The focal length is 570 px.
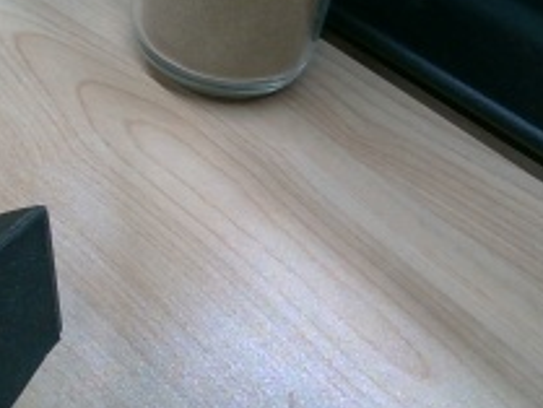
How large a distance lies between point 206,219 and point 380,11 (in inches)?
4.97

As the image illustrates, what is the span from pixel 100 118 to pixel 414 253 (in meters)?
0.10

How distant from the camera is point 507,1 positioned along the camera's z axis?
25.6 centimetres

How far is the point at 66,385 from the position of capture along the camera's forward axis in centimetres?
11.1

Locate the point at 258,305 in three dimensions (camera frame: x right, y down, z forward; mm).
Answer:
(-3, 24, 133)

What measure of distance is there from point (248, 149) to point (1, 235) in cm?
10.1

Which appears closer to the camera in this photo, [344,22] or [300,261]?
[300,261]

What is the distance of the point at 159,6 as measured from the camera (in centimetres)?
15.9

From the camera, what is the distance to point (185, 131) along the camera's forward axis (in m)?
0.17

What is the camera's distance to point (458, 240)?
163 millimetres

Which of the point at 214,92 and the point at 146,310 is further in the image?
the point at 214,92

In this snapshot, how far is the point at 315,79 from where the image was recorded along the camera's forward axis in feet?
0.65

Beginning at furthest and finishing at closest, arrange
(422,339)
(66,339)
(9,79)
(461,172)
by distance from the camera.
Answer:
1. (461,172)
2. (9,79)
3. (422,339)
4. (66,339)

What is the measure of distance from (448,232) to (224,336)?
75 mm

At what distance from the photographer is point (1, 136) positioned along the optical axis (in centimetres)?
14.8

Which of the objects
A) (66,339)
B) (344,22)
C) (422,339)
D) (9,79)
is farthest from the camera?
(344,22)

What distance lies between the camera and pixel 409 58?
0.650ft

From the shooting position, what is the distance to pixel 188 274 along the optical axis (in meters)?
0.13

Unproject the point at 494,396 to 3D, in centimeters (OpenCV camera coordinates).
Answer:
(5.2, 4.5, 13.2)

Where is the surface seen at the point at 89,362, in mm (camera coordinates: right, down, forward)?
(-37, 32, 115)

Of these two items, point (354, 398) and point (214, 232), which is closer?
point (354, 398)

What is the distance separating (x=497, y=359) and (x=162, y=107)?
11.5cm
